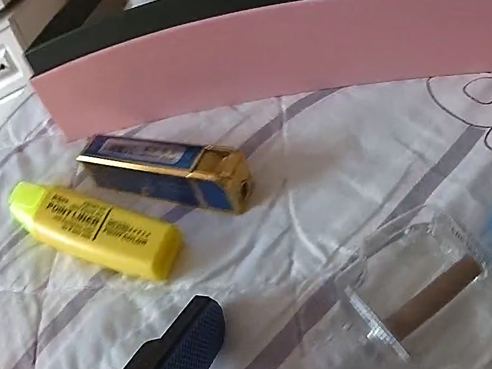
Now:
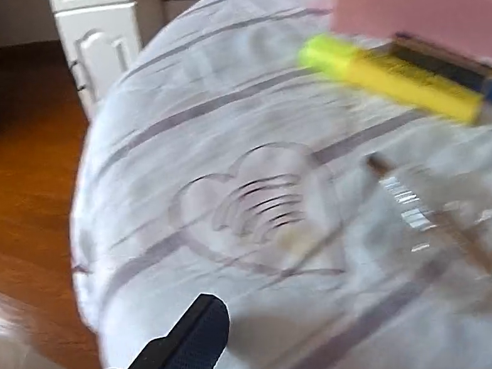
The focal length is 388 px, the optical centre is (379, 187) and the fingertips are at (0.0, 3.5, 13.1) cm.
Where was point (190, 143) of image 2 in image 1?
out of view
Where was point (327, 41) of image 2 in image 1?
[25, 187]
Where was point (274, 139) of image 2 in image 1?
out of view
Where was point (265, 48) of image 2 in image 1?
out of view
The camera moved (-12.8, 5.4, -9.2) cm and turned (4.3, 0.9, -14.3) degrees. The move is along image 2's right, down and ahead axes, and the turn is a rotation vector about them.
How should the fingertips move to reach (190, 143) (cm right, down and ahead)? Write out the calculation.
Match in image 1: out of view, so can't triangulate
Depth ~ 15.7 cm
Right of the camera ~ -8.4 cm
Down from the camera ~ -2.0 cm
Offset = (right, down, depth) - fingertips = (-8.4, -2.0, 15.7) - (0.0, 3.5, 13.1) = (-8.4, -5.5, 2.6) cm
Between the fingers? no
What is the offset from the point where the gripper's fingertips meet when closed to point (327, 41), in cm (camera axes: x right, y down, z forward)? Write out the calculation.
Match in image 1: (25, 187)
Lens distortion: too large to triangulate
Depth ~ 20.7 cm
Right of the camera ~ -3.0 cm
Down from the camera ~ -8.3 cm
Offset = (right, down, depth) - fingertips = (-3.0, -8.3, 20.7) - (0.0, 3.5, 13.1) = (-3.0, -11.8, 7.6) cm
Between the fingers? no
